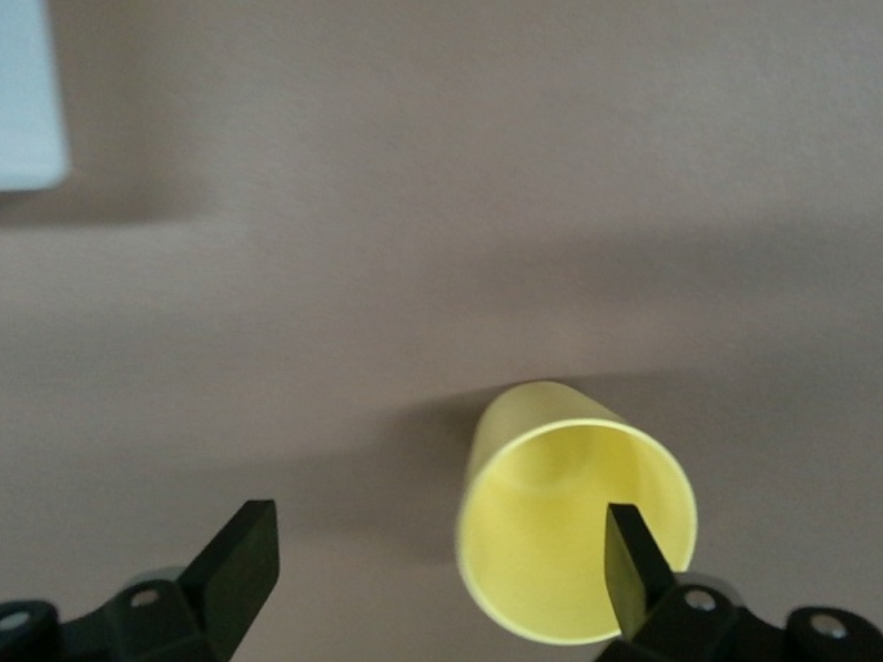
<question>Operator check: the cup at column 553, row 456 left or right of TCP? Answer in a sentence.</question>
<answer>Relative to the gripper, the cup at column 553, row 456 is on the right.</answer>
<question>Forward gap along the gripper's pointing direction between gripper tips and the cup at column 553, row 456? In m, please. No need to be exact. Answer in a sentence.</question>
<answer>The fingertips would draw level with the cup at column 553, row 456 after a forward move of 0.10 meters.</answer>
